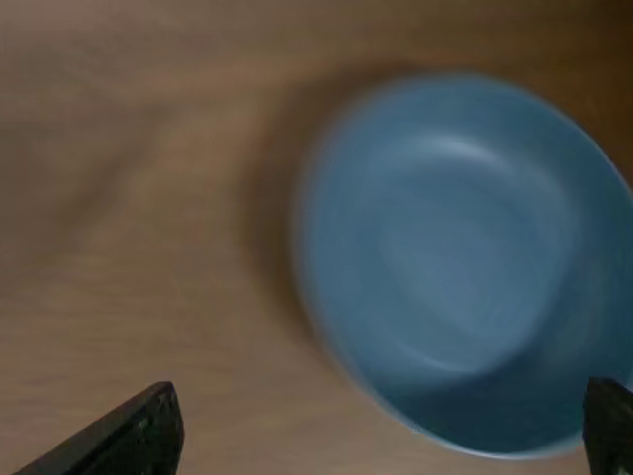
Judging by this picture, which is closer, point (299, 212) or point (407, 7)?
point (299, 212)

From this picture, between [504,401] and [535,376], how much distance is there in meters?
0.026

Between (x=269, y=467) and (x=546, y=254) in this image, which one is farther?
(x=546, y=254)

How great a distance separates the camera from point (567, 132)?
293 millimetres

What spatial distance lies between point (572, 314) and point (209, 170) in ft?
0.732

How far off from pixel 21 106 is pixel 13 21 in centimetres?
5.4

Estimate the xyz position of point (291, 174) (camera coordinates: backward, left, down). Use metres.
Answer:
(-0.295, 0.013, -0.036)

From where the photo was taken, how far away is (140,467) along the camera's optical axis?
0.279 feet

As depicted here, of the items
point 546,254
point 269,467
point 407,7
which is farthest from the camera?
point 407,7

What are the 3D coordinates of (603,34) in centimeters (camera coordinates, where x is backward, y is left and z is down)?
(-38.2, -22.9, -16.2)

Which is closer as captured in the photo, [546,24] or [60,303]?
[60,303]

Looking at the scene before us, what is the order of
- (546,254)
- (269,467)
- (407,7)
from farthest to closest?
(407,7), (546,254), (269,467)

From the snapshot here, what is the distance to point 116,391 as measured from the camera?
9.68 inches

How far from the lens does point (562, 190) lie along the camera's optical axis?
30.6cm

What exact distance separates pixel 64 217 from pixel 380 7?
238mm

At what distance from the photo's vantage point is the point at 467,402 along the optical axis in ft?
0.877

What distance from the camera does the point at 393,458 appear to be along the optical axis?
0.845 ft

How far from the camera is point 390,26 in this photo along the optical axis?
0.342 meters

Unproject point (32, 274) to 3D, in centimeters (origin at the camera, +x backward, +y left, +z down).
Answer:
(-25.5, 13.2, 1.7)

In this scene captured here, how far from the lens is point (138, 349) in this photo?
0.831 ft

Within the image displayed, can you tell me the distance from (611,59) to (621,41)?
0.96 inches

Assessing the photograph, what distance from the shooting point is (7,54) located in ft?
0.939

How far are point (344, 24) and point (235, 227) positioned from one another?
159mm
